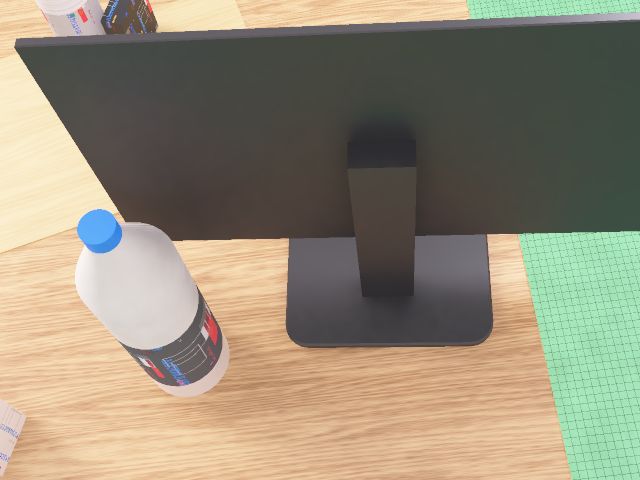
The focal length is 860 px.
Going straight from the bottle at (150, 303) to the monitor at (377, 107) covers 24 cm.
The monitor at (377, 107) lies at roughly 66 cm from the camera.
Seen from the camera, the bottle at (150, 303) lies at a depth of 70 cm.
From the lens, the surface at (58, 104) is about 66 cm away.
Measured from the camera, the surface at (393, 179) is 70 cm away.
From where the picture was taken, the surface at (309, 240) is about 96 cm away.
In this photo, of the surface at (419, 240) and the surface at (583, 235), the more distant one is the surface at (583, 235).
